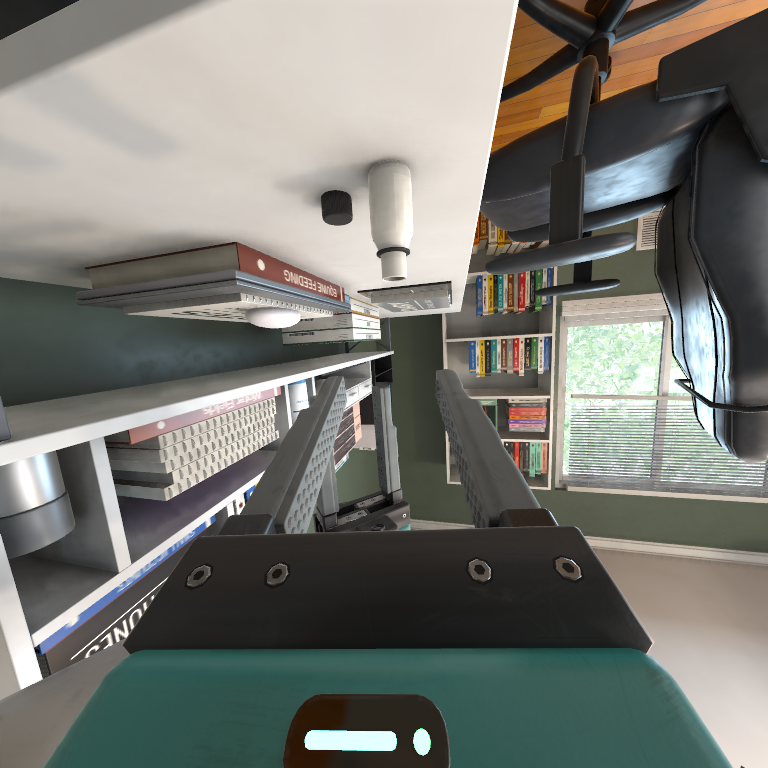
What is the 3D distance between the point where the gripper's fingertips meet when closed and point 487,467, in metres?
0.089

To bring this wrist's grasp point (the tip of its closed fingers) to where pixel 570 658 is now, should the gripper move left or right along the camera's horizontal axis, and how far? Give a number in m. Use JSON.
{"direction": "right", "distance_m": 0.022}

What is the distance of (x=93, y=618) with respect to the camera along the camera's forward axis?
0.285 metres

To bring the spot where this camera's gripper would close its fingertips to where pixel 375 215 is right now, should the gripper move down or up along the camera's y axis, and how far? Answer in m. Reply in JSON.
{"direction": "up", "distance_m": 0.110}

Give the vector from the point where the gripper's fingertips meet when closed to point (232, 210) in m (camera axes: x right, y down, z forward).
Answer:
(-0.125, -0.140, 0.061)

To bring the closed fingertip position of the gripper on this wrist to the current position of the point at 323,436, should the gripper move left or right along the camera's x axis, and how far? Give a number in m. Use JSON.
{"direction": "left", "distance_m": 0.028}

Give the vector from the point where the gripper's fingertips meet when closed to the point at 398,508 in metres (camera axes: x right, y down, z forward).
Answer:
(0.009, 0.112, 0.092)

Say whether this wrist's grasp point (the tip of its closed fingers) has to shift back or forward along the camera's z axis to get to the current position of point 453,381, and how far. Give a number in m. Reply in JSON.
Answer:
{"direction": "back", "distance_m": 0.022}

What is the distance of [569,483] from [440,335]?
139.3 centimetres

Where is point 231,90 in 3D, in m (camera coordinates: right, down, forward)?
(-0.066, -0.126, 0.123)

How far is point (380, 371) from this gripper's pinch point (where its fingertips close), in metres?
1.142

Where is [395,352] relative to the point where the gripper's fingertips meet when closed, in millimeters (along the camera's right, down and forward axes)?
(84, -241, 2009)

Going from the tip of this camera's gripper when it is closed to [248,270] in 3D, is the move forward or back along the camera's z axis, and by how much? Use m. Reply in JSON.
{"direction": "forward", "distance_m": 0.142}

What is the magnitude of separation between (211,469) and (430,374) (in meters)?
1.850

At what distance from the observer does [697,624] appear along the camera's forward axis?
4.815 ft

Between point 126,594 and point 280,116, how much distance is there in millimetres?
463

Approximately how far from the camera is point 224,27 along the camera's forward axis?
0.324 feet

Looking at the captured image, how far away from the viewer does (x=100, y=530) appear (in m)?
0.286

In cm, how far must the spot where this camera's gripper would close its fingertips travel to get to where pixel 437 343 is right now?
198.4

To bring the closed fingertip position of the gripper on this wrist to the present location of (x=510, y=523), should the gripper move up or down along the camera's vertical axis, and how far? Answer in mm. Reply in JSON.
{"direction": "down", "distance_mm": 32}
